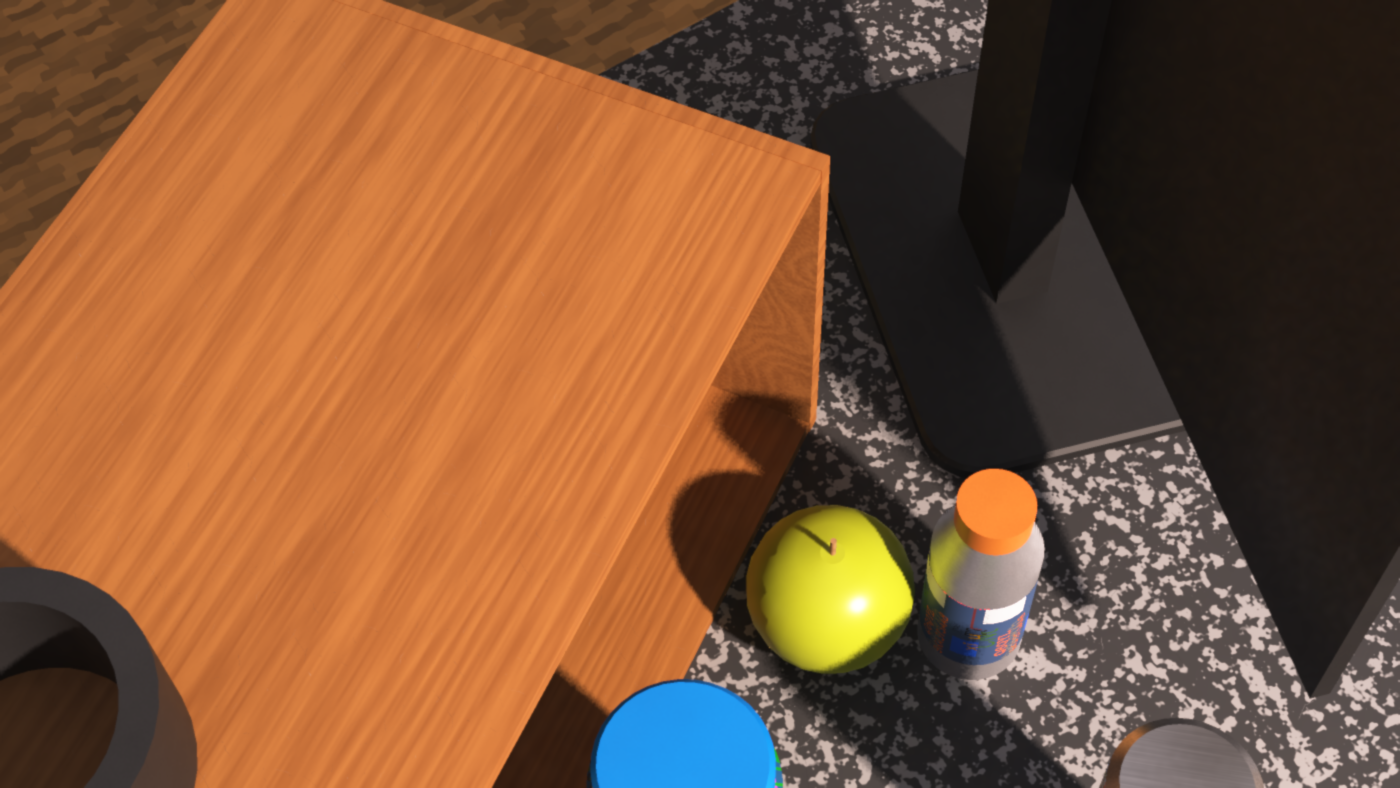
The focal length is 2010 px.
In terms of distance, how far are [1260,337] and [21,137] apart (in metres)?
1.415

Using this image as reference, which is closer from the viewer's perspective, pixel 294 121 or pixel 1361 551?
pixel 1361 551

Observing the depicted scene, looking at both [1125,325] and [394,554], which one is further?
[1125,325]

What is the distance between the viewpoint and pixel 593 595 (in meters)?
0.658

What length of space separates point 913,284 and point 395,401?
317mm

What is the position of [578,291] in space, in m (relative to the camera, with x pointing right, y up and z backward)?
(-0.043, 0.036, -0.716)

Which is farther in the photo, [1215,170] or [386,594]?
[1215,170]

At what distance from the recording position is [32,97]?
6.113ft

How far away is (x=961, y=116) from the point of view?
982 millimetres

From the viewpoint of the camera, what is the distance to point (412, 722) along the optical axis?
24.81 inches

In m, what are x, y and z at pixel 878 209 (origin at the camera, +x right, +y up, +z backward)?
(0.085, 0.087, -0.954)

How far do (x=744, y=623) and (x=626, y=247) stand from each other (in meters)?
0.201

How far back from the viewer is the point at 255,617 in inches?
25.62

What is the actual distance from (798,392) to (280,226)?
25.0 cm

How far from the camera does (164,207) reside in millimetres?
740

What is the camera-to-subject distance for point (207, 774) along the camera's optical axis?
62.3 cm

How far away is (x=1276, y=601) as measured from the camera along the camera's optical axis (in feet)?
2.443

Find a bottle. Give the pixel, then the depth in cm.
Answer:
(981,576), 76.4 cm
